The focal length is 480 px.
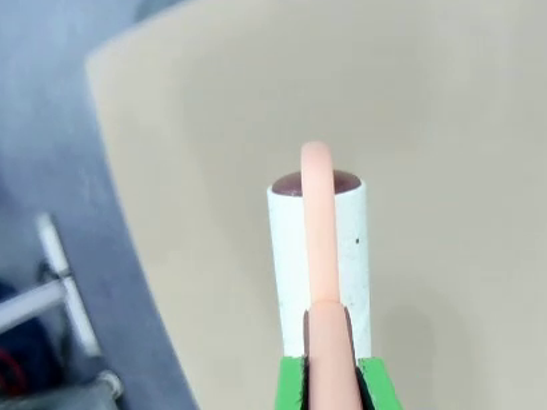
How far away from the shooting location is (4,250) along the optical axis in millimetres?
1649

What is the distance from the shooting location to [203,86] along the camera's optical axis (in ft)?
1.45

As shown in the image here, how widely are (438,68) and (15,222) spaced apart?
5.413ft

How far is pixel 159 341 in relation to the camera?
4.980ft

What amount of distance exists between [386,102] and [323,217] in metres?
0.26

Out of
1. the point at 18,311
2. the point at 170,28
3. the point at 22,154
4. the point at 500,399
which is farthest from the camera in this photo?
the point at 22,154

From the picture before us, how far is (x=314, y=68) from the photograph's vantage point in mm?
414

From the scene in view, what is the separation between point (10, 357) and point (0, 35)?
119.0 centimetres

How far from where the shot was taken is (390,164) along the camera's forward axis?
1.330ft

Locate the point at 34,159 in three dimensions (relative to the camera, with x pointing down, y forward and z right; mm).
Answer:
(-174, 1561, -841)

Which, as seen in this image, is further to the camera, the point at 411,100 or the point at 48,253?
the point at 48,253

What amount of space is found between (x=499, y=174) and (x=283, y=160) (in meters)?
0.19

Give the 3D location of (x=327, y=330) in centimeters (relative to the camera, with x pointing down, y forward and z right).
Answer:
(4.0, 15.0, 1.7)

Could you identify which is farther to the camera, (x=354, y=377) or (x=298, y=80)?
(x=298, y=80)

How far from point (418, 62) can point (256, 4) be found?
0.15 m

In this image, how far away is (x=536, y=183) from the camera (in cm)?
37.3

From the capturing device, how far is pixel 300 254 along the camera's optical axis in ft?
0.62

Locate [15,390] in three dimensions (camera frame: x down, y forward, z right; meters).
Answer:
(0.677, 1.596, -1.019)

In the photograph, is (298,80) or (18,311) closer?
(298,80)

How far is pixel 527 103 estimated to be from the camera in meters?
0.37

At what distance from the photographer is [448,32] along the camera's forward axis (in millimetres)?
380

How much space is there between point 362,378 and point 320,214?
0.06 m

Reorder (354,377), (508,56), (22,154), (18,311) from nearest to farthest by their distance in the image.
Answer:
(354,377) < (508,56) < (18,311) < (22,154)
